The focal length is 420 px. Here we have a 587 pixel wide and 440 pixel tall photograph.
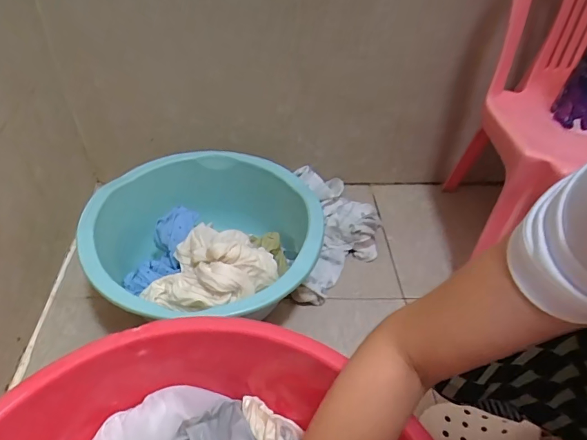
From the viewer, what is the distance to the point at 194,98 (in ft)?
2.66

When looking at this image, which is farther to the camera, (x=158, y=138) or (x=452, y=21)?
(x=158, y=138)

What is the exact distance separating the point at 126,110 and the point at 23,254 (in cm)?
35.5

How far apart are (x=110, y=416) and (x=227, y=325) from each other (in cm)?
19.0

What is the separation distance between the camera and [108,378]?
17.96 inches

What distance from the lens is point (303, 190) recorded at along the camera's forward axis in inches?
27.39

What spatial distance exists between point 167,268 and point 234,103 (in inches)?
13.96

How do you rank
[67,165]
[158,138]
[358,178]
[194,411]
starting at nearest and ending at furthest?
[194,411], [67,165], [158,138], [358,178]

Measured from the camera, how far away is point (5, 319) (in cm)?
58.1

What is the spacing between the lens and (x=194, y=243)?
0.63m

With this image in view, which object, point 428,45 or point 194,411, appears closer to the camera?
point 194,411

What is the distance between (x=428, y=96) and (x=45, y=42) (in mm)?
755

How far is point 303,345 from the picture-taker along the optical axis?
459 millimetres

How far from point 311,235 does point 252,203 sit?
0.644 ft

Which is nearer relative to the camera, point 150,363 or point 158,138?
point 150,363

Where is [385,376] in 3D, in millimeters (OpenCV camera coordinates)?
(75, 129, 352)

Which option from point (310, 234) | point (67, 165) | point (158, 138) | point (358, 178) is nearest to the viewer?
point (310, 234)

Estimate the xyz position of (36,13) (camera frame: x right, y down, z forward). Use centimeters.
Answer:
(-42.9, -34.5, 65.8)

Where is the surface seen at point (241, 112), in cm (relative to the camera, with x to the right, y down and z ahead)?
(-10.6, -21.9, 83.5)

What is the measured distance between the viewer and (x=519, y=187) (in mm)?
664

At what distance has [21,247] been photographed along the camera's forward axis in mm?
615

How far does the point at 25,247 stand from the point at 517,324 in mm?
666

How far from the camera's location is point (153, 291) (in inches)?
23.32
